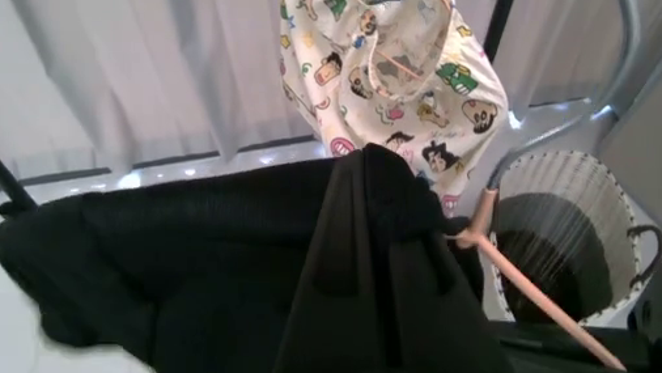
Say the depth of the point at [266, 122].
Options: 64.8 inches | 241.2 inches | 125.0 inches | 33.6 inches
64.8 inches
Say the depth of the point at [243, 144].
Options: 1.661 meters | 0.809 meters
1.661 meters
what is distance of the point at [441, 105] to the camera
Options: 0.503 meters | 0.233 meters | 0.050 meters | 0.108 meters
0.503 meters
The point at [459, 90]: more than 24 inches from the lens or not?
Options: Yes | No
No
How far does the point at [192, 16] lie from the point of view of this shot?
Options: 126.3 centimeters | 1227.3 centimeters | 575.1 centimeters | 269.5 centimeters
126.3 centimeters
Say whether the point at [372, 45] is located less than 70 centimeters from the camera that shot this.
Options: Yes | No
Yes
